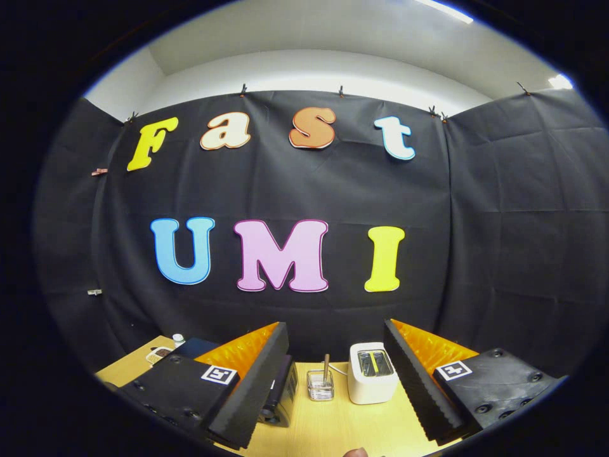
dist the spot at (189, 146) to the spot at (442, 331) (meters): 1.684
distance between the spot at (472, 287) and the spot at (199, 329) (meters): 1.314
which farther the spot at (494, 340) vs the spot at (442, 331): spot at (442, 331)
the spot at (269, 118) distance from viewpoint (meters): 0.843
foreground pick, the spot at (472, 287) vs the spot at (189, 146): spot at (472, 287)
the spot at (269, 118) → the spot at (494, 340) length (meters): 1.588
